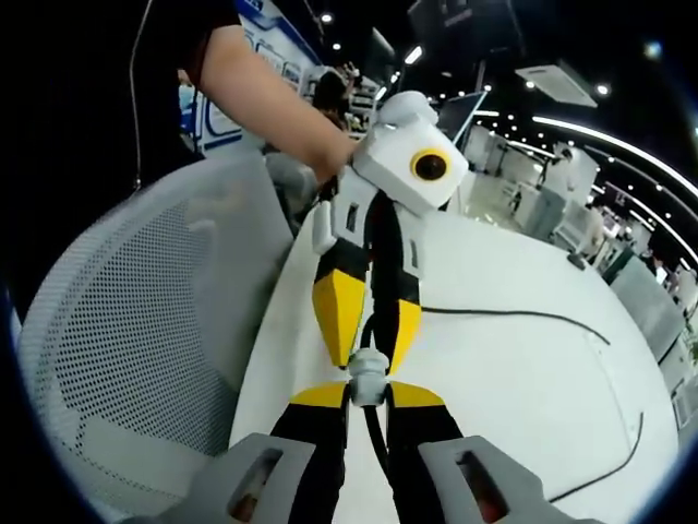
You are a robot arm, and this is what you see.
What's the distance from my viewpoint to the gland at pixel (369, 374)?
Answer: Around 0.108 meters.
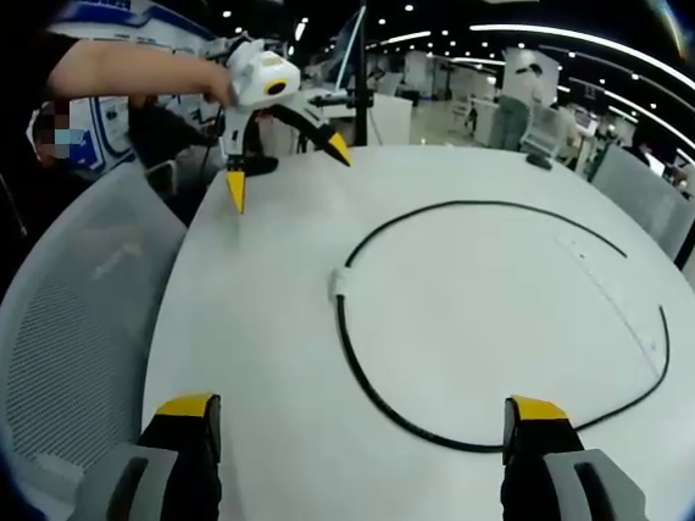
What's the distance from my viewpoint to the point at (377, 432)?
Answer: Around 0.153 meters.
